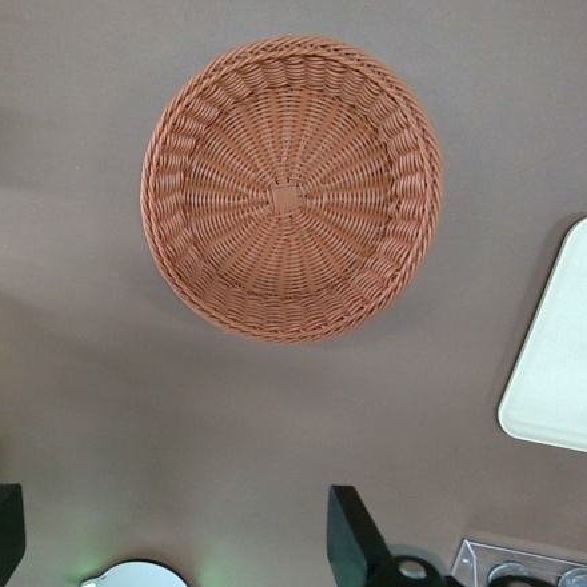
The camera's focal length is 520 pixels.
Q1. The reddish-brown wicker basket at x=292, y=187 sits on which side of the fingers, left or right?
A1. right

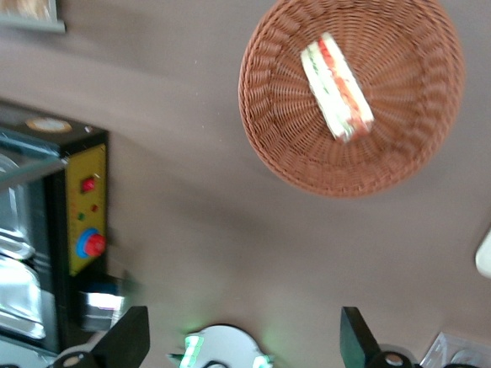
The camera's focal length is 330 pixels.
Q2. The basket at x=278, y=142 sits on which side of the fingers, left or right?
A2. right

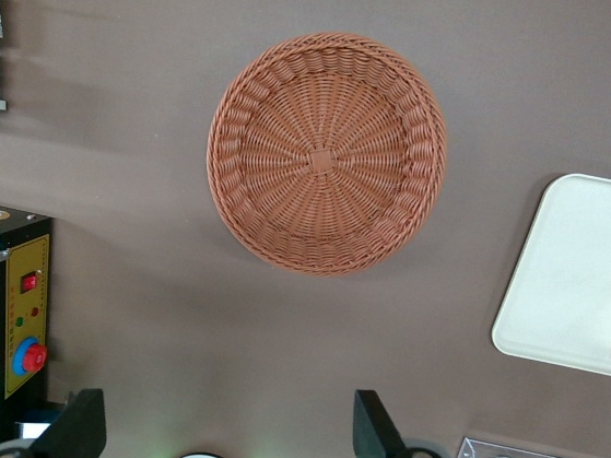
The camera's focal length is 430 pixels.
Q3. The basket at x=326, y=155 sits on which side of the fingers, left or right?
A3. right

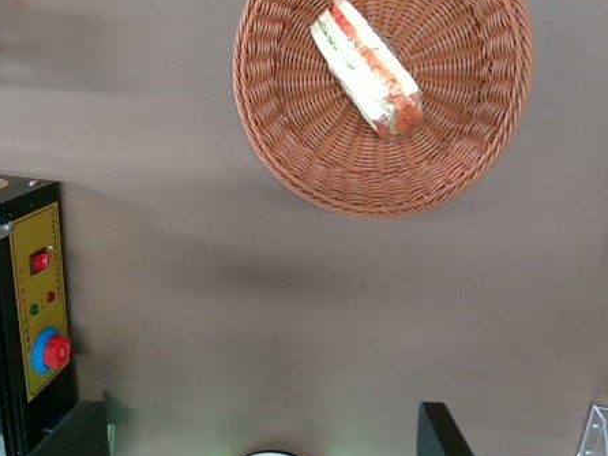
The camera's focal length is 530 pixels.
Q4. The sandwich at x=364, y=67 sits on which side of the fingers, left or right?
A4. right

